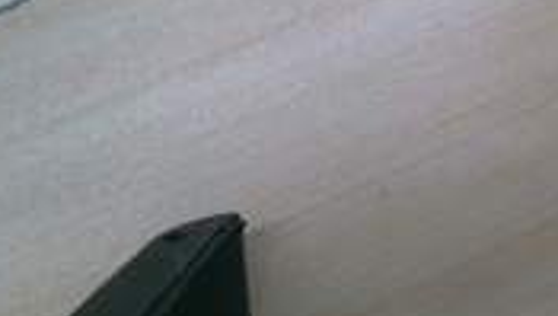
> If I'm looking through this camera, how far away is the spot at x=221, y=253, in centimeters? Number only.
8.8
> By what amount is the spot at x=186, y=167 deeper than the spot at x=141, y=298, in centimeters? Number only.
4.0
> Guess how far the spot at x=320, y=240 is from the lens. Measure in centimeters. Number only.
11.4
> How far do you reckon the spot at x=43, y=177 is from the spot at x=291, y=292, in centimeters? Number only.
4.2
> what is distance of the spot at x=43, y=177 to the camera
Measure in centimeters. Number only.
11.5
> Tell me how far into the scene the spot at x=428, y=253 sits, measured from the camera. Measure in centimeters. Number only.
11.4
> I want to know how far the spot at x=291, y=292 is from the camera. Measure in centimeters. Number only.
11.3
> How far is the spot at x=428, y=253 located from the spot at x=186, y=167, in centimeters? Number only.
4.2
